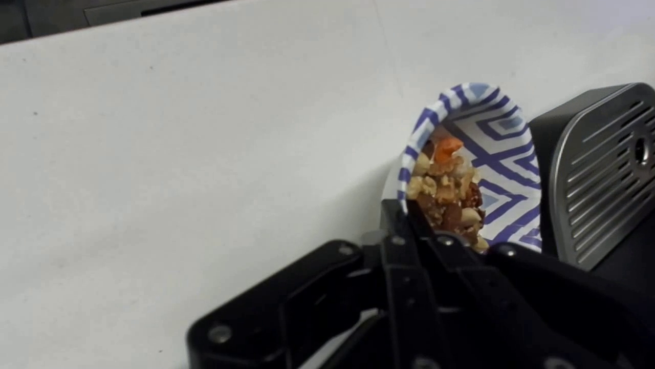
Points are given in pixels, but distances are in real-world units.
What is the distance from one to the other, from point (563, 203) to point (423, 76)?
13.9 centimetres

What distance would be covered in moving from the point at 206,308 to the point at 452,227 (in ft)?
0.434

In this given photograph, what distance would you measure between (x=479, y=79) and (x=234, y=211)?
0.203 m

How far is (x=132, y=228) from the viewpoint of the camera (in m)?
0.168

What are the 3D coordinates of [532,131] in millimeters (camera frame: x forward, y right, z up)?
(302, 162, 44)

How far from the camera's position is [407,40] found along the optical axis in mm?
242

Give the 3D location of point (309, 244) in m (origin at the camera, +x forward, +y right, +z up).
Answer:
(0.213, -0.012, -0.033)

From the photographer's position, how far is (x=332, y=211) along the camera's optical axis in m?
0.220

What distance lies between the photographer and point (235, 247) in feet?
0.630

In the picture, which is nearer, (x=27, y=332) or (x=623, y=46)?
(x=27, y=332)

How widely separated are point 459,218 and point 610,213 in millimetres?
199

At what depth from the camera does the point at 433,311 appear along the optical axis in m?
0.086

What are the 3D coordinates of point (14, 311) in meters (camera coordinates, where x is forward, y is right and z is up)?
(0.149, -0.125, -0.050)

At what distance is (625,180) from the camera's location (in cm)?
32.2

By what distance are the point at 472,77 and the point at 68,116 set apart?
24.8 centimetres

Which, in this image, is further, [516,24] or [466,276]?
[516,24]

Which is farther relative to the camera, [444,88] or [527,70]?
[527,70]

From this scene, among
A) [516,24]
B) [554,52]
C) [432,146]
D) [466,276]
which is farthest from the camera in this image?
[554,52]

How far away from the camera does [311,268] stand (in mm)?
110

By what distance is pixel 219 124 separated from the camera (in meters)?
0.185

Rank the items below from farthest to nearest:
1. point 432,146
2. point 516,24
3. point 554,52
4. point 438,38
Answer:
point 554,52
point 516,24
point 438,38
point 432,146

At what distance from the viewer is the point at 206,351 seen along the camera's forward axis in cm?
8.0

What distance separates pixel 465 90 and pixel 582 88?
24.8 cm
